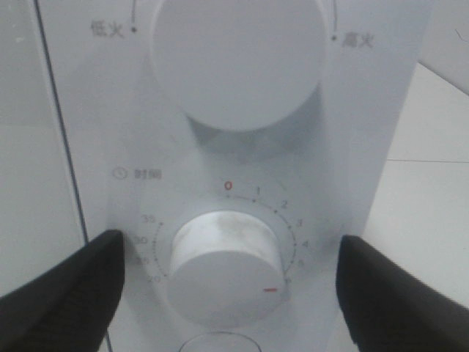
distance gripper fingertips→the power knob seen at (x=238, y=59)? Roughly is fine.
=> 0.07 m
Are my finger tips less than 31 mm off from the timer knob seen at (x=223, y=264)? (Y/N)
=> Y
